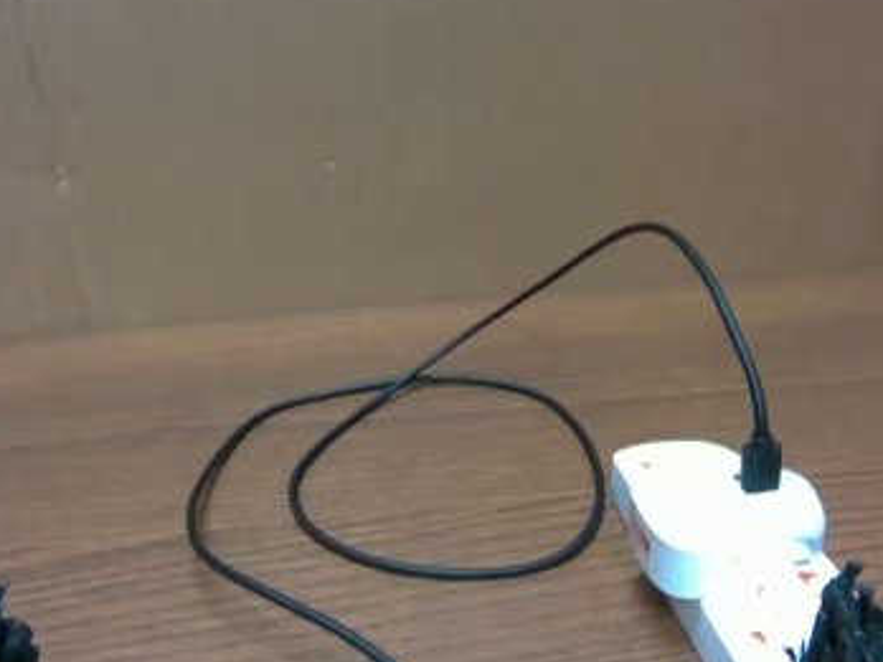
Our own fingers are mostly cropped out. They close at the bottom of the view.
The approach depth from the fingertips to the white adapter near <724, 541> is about 0.172 m.
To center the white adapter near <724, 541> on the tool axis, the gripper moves 0.115 m right and 0.124 m down.
